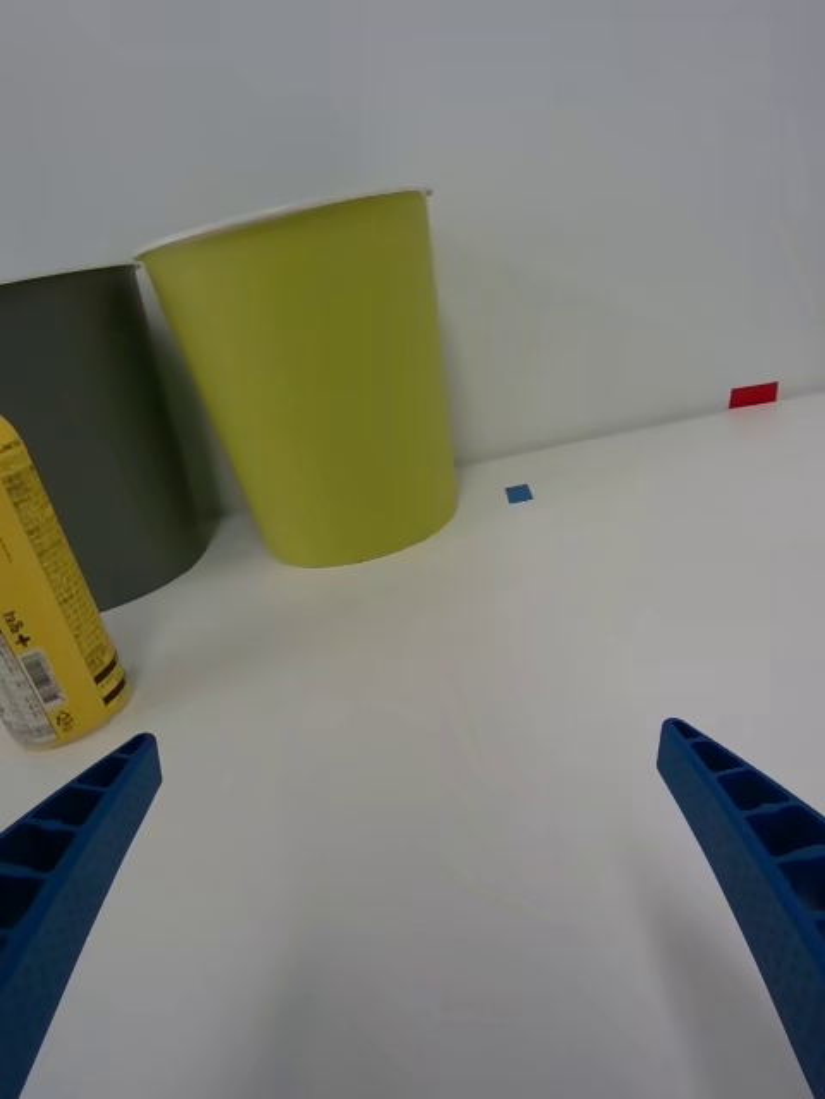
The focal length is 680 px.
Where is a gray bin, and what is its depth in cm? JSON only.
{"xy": [85, 430], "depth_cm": 45.0}
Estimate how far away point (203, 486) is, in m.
0.639
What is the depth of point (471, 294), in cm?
57.4
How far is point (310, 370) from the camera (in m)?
0.418
